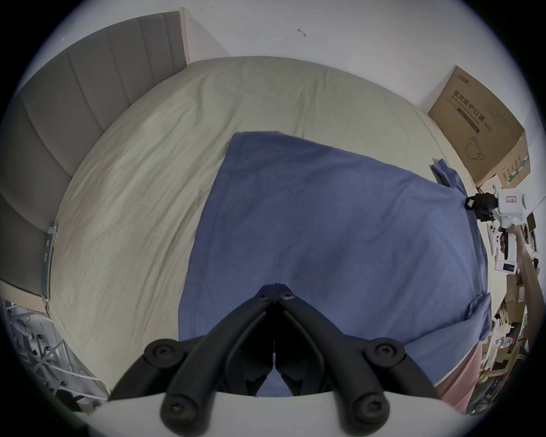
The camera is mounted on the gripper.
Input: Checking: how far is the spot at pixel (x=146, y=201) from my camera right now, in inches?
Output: 6.5 inches.
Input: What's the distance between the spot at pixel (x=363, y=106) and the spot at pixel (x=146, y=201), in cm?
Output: 53.0 centimetres.
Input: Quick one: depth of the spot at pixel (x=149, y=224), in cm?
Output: 15.3 centimetres.
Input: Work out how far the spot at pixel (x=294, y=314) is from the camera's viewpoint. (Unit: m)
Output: 0.071 metres.
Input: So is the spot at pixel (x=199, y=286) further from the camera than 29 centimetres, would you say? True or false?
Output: False.
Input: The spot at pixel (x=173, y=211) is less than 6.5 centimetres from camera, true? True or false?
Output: False.
